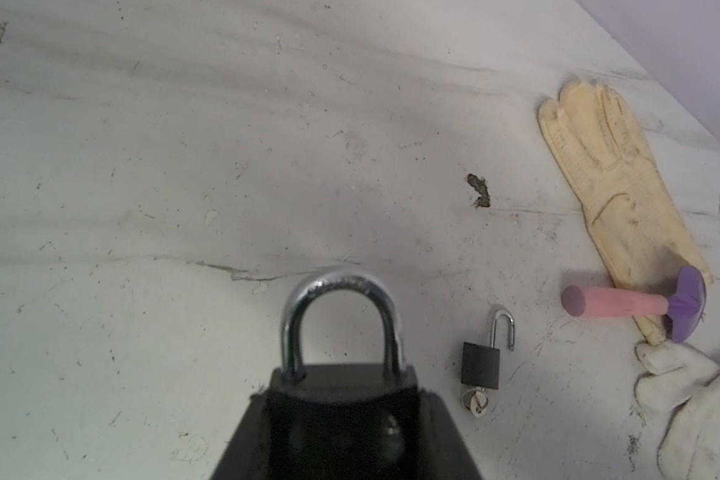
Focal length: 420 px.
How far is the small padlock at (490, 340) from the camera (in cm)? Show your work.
Real size ≈ 6.9 cm
Edges: (472, 386), (504, 307)
Size in the image = √((504 − 472)² + (386 − 307)²) = 85 px
Distance from the camera = focal length × real size ÷ size in the image = 420 × 6.9 ÷ 85 = 34.1 cm
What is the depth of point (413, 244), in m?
0.337
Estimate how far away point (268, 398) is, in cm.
9.0
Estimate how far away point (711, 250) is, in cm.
48.2
